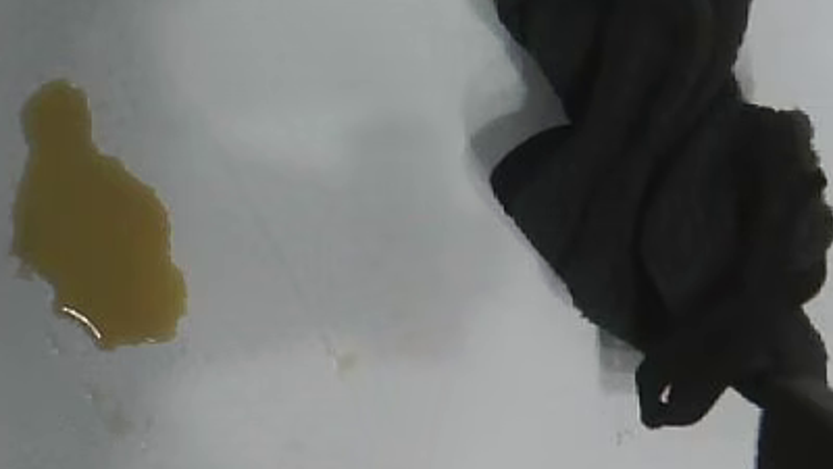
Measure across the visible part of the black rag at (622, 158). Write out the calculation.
Physical span ~ 5.8 cm
Edge pixels: (505, 207), (753, 104)
Span in pixels = sqrt((753 - 505)**2 + (207 - 104)**2) = 269 px
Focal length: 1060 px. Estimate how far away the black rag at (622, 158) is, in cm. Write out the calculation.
Depth = focal length * physical span / span in pixels = 1060 * 5.8 / 269 = 22.9 cm
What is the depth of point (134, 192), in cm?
29.0
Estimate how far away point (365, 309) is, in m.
0.276
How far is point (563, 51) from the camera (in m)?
0.243
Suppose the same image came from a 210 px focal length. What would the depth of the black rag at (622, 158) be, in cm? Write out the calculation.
Depth = focal length * physical span / span in pixels = 210 * 5.8 / 269 = 4.5 cm
